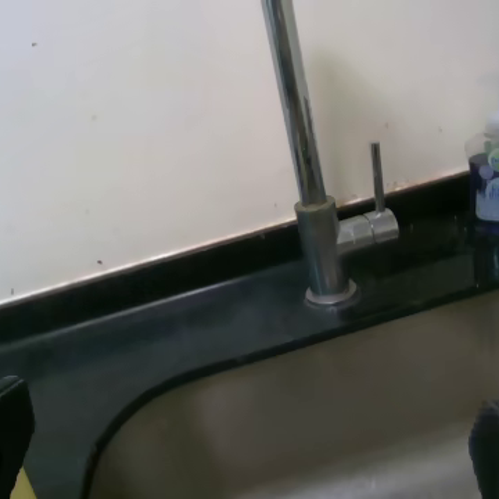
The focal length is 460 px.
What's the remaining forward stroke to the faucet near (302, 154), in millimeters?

322 mm

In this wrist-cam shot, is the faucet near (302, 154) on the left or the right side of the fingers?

right

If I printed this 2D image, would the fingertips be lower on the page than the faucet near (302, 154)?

yes

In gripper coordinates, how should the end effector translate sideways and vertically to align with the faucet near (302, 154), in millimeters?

right by 38 mm, then down by 35 mm

